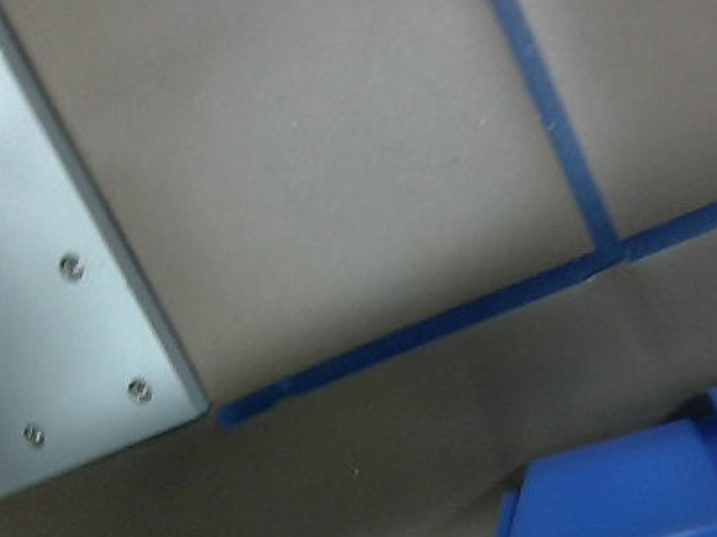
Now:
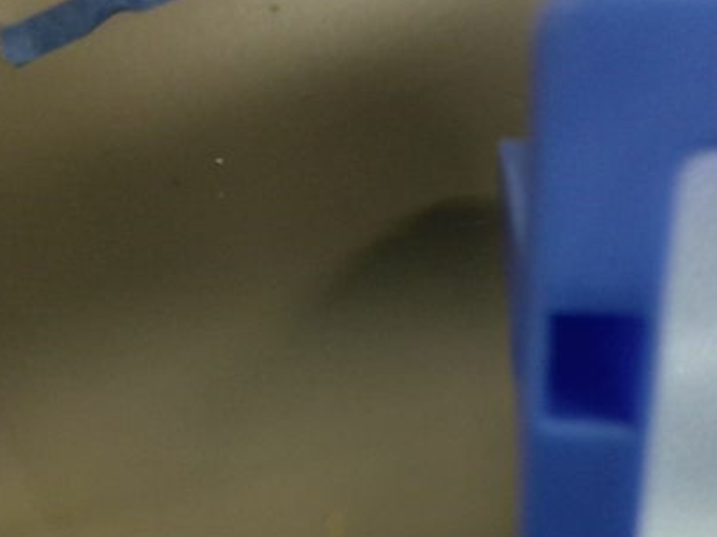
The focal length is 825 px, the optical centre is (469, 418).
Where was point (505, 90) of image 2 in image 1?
[530, 419]
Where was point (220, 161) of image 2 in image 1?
[355, 473]
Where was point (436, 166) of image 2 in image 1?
[491, 466]
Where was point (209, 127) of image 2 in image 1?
[346, 454]
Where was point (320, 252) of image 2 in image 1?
[422, 521]
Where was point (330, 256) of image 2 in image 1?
[429, 523]
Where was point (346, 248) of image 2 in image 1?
[439, 518]
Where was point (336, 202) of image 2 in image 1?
[429, 491]
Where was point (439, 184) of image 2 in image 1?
[494, 476]
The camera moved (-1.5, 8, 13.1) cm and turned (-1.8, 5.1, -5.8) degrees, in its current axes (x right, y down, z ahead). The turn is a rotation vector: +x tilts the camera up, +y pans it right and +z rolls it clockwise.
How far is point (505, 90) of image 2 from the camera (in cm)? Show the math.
Same point in image 1: (530, 419)
Lens distortion: small
Without the rotation = (530, 419) rotated by (1.8, -5.1, 5.8) degrees = (457, 396)
Disparity in y = 396 - 90 = 306 px
Pixels from centre = 396 - 418 = -22 px
Depth = (focal length * move down - pixels from centre * move ahead) / disparity = (825 * 8 - (-22) * 13.1) / 306 = (6600 - (-288.2)) / 306 = 6888.2 / 306 = 22.5 cm
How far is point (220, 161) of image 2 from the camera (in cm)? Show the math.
Same point in image 1: (355, 473)
Lens distortion: small
Without the rotation = (355, 473) rotated by (1.8, -5.1, 5.8) degrees = (276, 432)
Disparity in y = 432 - 161 = 271 px
Pixels from centre = 432 - 418 = 14 px
Depth = (focal length * move down - pixels from centre * move ahead) / disparity = (825 * 8 - 14 * 13.1) / 271 = (6600 - 183.4) / 271 = 6416.6 / 271 = 23.7 cm
